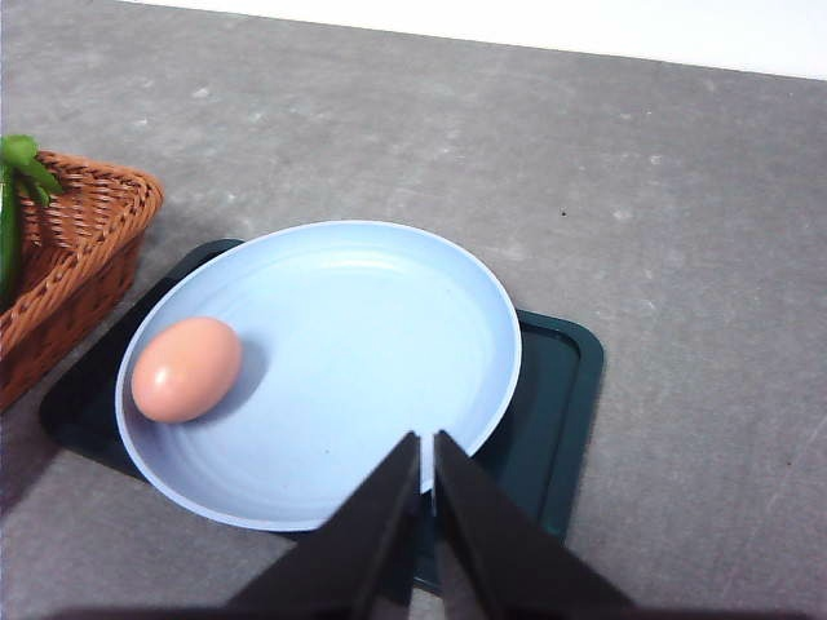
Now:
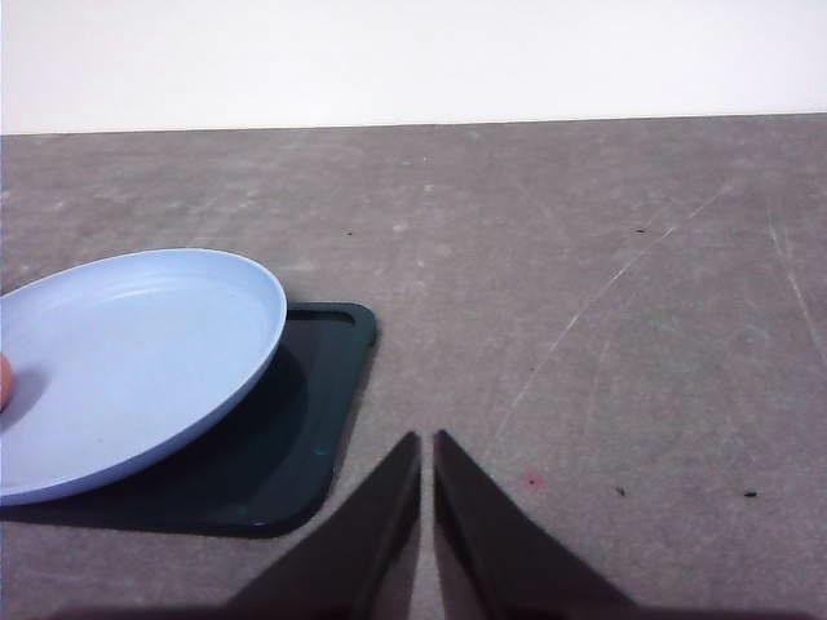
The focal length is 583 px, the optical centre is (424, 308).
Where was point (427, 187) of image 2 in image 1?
[653, 159]
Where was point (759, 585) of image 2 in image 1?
out of view
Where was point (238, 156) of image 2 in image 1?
[435, 77]
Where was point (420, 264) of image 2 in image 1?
[648, 274]
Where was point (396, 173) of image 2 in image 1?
[615, 131]
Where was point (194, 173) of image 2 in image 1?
[389, 95]
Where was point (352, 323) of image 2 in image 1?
[576, 352]
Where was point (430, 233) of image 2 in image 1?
[659, 230]
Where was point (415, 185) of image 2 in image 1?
[639, 153]
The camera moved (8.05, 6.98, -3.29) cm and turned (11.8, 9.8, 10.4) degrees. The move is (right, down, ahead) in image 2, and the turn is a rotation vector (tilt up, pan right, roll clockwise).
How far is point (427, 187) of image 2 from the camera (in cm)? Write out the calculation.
Match in image 1: (653, 159)
Lens distortion: small
With the camera's turn undone = (653, 159) rotated by (-11.8, -9.8, -10.4) degrees = (521, 259)
Disparity in x = 521 - 427 = 94 px
Pixels from centre = 521 - 424 = 97 px
Depth = (focal length · move right - pixels from centre · move ahead) / disparity = (583 · 8.05 - 97 · (-3.29)) / 94 = (4693.15 - (-319.13)) / 94 = 5012.28 / 94 = 53.3 cm
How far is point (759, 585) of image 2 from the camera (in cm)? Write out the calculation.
Match in image 1: out of view, so can't triangulate
Depth by eye ≈ 21.3 cm
